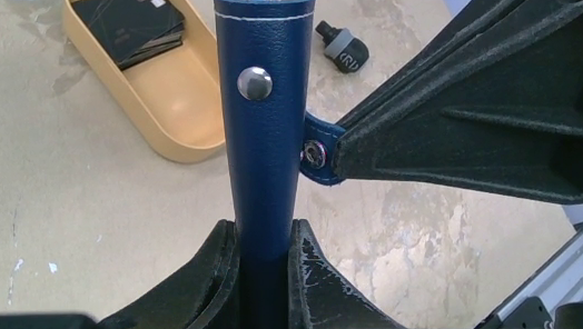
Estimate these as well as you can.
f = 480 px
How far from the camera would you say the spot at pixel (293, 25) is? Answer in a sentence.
In this image, the depth of the spot at pixel (293, 25) is roughly 3.5 in.
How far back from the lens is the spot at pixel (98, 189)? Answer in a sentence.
As far as I can tell, the spot at pixel (98, 189) is 14.9 in from the camera.
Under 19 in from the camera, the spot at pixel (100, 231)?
yep
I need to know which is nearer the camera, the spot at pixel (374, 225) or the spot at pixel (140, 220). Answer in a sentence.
Of the spot at pixel (140, 220) and the spot at pixel (374, 225), the one nearer the lens is the spot at pixel (140, 220).
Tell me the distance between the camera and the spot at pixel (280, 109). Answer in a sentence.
Measured from the camera, the spot at pixel (280, 109) is 3.7 in away.
